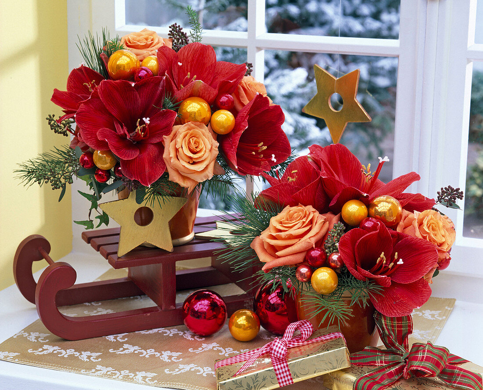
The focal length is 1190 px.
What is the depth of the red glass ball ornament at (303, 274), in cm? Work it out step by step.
Opposite edges: (304, 264), (304, 282)
Real size ≈ 2.2 cm
Size in the image = 282 - 264 = 18 px
Distance = focal length × real size / size in the image = 1190 × 2.2 / 18 = 145.4 cm
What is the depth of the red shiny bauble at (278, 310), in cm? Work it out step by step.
Opposite edges: (262, 284), (296, 320)
Real size ≈ 6.6 cm
Size in the image = √((296 - 262)² + (320 - 284)²) = 50 px
Distance = focal length × real size / size in the image = 1190 × 6.6 / 50 = 157.1 cm
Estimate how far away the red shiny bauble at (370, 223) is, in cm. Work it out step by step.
Opposite edges: (361, 221), (378, 228)
Real size ≈ 2.3 cm
Size in the image = √((378 - 361)² + (228 - 221)²) = 18 px
Distance = focal length × real size / size in the image = 1190 × 2.3 / 18 = 152.1 cm
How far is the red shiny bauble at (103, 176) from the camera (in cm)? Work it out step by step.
Opposite edges: (94, 175), (110, 175)
Real size ≈ 2.1 cm
Size in the image = 110 - 94 = 16 px
Distance = focal length × real size / size in the image = 1190 × 2.1 / 16 = 156.2 cm
